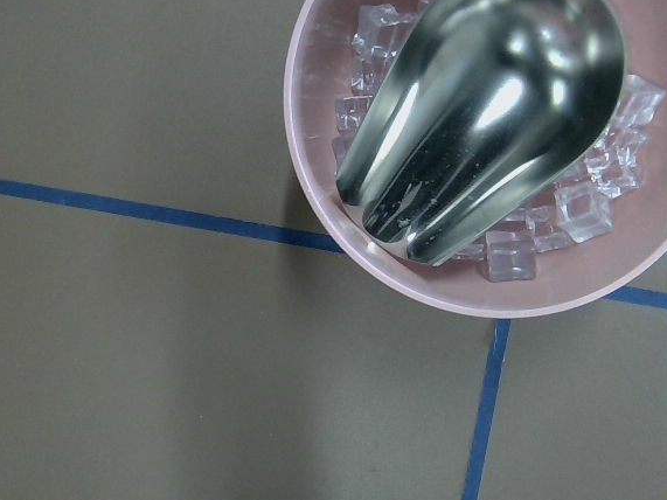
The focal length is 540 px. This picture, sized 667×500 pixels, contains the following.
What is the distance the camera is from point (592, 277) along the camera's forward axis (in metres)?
0.261

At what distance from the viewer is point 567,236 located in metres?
0.293

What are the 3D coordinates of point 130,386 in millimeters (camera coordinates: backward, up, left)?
(-352, -89, 133)

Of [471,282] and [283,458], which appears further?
[283,458]

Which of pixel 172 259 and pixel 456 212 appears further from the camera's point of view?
pixel 172 259

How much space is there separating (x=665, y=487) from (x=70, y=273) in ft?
1.334

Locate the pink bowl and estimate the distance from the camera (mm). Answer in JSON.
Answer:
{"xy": [311, 152], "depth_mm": 269}

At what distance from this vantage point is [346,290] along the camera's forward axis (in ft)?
1.133

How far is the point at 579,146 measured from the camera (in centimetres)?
25.1

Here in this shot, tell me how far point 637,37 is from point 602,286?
13.8 cm

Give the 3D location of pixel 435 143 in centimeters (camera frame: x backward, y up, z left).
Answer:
(-26.8, 5.3, -5.0)

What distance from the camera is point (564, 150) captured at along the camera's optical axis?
0.254 m

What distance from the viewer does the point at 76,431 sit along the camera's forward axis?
354mm

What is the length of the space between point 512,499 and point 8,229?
0.370m

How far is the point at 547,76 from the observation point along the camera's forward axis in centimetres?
25.7

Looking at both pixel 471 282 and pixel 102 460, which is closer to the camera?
pixel 471 282

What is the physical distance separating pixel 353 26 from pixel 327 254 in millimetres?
135

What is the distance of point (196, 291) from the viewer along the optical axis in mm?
349

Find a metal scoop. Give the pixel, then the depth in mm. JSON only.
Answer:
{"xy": [486, 105], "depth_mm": 263}
